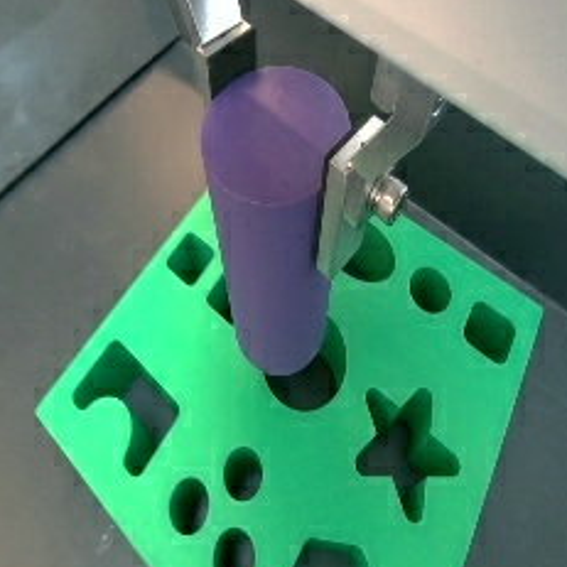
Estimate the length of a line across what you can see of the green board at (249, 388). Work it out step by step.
True span ≈ 24.7 cm
Edges: (92, 338), (494, 466)
Span in pixels = √((494 − 92)² + (466 − 338)²) = 422 px
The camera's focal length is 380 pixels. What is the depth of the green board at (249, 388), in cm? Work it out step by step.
Distance = focal length × true span ÷ span in pixels = 380 × 24.7 ÷ 422 = 22.2 cm
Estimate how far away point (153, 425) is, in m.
0.274
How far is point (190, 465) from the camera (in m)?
0.216
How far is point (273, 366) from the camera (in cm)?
18.9
